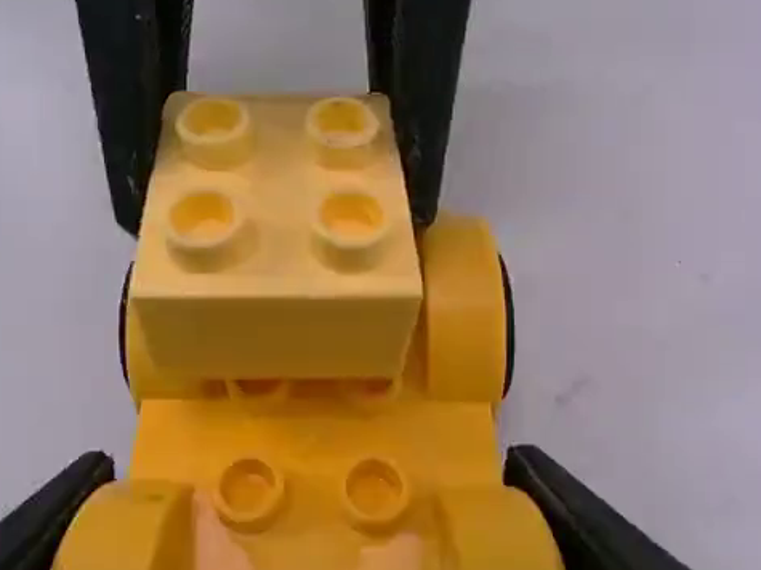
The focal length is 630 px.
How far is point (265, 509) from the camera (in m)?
0.080
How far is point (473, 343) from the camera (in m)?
0.092
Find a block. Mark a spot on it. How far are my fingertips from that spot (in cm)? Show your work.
Where the fingertips would meet: at (315, 485), depth: about 9.5 cm
Block: at (279, 263), depth: about 7.2 cm
Forward = object depth - fingertip depth = 7.2 - 9.5 = -2.3 cm
Right of the fingertips: about -0.4 cm
Down from the fingertips: about -3.4 cm
Straight-line distance = sqrt(forward^2 + right^2 + down^2) = sqrt((-2.3)^2 + (-0.4)^2 + (-3.4)^2) = 4.1 cm
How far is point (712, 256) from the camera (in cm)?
13.1
